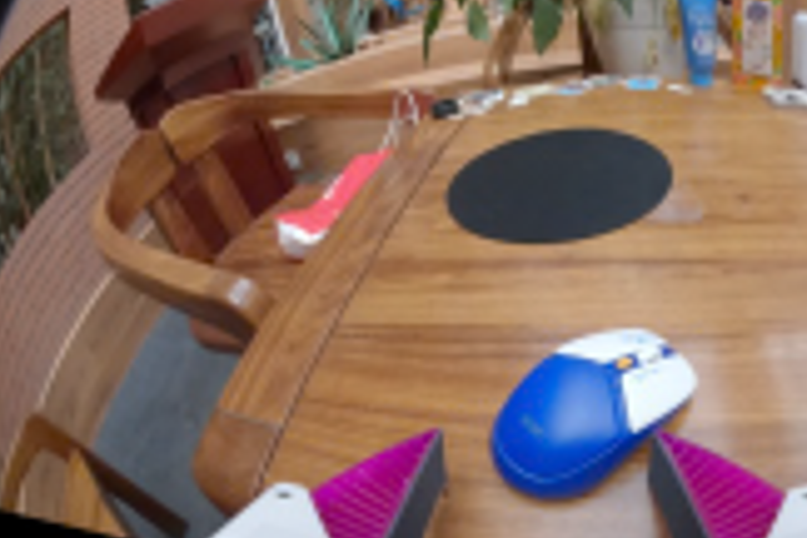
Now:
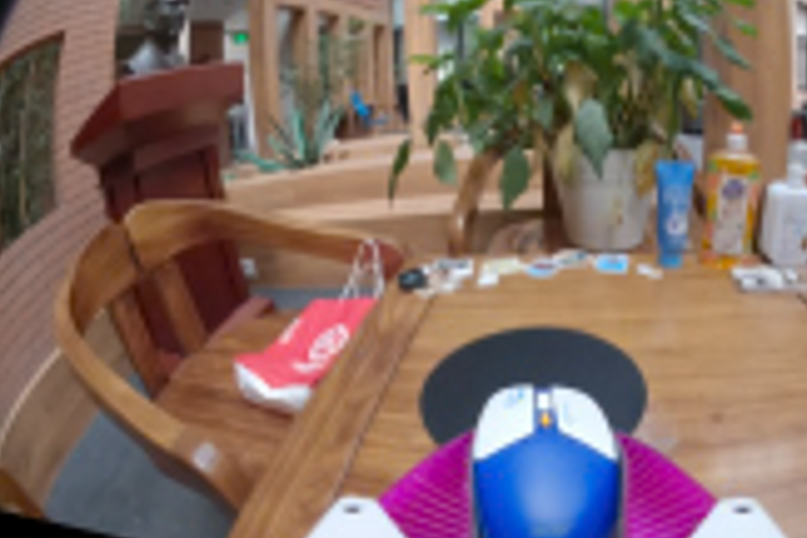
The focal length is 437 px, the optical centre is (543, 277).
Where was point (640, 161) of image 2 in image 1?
[670, 4]
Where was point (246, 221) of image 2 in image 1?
[281, 99]
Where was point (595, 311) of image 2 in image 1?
[623, 116]
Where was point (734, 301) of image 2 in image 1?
[765, 112]
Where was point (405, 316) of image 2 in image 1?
[436, 136]
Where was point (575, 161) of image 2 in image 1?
[605, 6]
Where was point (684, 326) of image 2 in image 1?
[713, 127]
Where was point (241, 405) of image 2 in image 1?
[284, 264]
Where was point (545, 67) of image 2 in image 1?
out of view
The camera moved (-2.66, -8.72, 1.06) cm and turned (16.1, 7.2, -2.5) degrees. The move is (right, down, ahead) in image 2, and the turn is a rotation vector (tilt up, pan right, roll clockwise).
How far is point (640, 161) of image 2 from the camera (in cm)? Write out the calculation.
In image 1: (670, 4)
Lens distortion: too large to triangulate
Depth by eye ~ 98.8 cm
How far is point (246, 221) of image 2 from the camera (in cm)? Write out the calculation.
In image 1: (281, 99)
Lens distortion: too large to triangulate
Depth by eye ~ 81.6 cm
